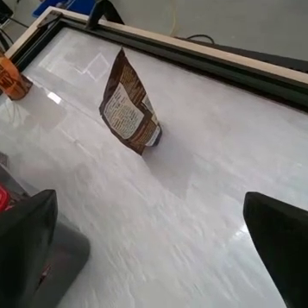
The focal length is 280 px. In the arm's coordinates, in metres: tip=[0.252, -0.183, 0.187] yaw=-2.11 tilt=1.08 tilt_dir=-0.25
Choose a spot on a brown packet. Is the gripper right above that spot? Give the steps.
Brown packet: at (129, 106)
Going straight down, the gripper lands at: (240, 292)
Offset right in the picture ≈ -0.065 m
Offset up in the picture ≈ 0.189 m
Picture right, in the arm's axes = (cos(yaw), sin(yaw)) = (cos(-2.11), sin(-2.11)) = (-0.513, -0.858)
Picture up, in the arm's axes = (-sin(yaw), cos(yaw)) = (0.858, -0.513)
Move = offset right · picture right + offset up · picture up = -0.065 · (-0.513, -0.858) + 0.189 · (0.858, -0.513) = (0.196, -0.041) m
Target = tip + move = (0.252, -0.183) + (0.196, -0.041) = (0.448, -0.224) m
Length of the move = √(0.196² + (-0.041)²) = 0.200 m
Lined up (within 0.02 m)? 0.200 ≥ 0.02, so no
